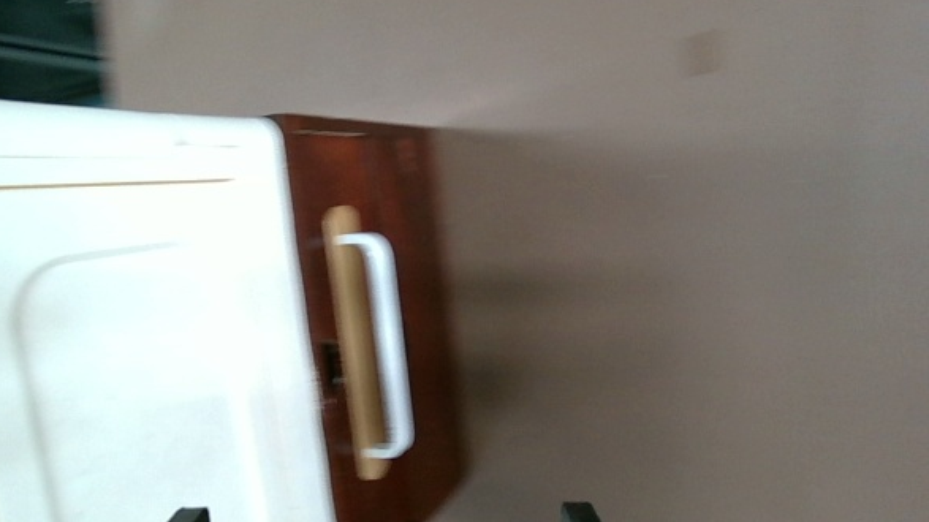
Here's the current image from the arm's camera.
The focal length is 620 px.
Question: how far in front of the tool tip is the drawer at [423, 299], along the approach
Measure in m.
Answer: 0.386 meters from the fingertips.

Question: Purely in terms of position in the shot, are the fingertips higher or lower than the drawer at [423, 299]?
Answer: In the shot, the fingertips appear lower than the drawer at [423, 299].

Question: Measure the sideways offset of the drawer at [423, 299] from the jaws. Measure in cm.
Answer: Roughly 1.1 centimeters to the right for the drawer at [423, 299].

